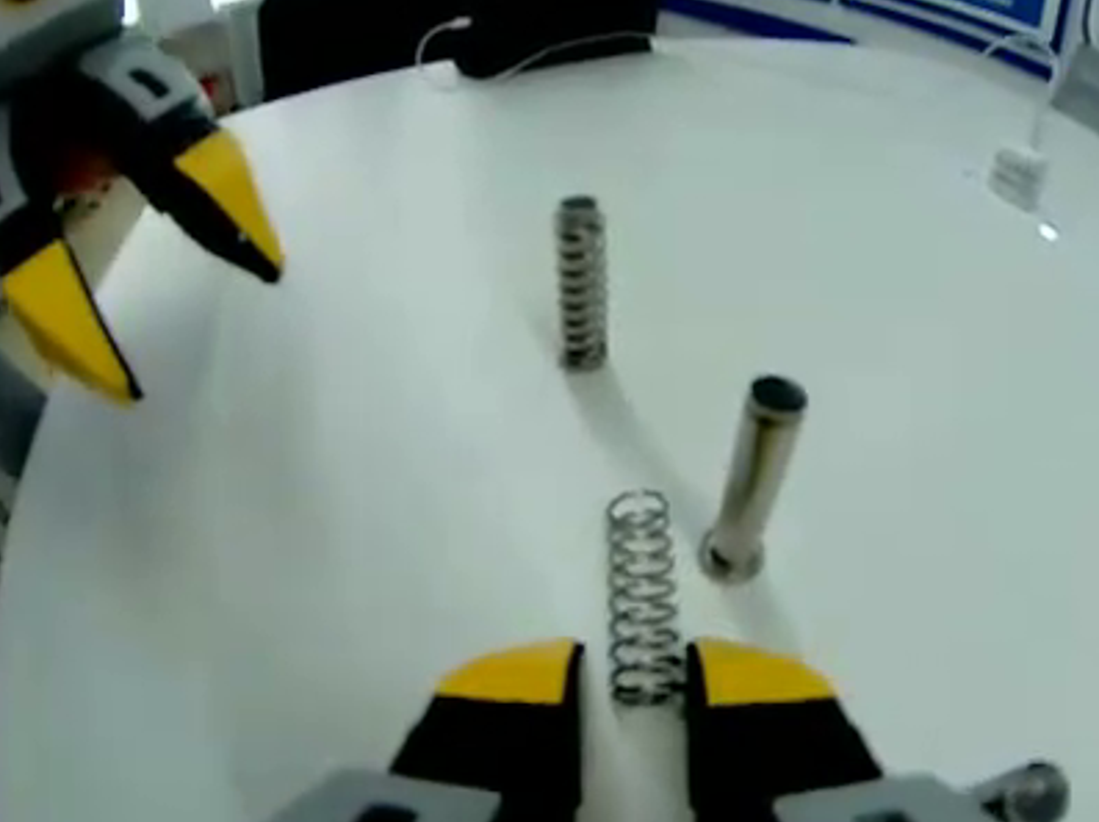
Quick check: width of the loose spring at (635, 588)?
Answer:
1.7 cm
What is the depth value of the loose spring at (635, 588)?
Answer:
13.4 cm
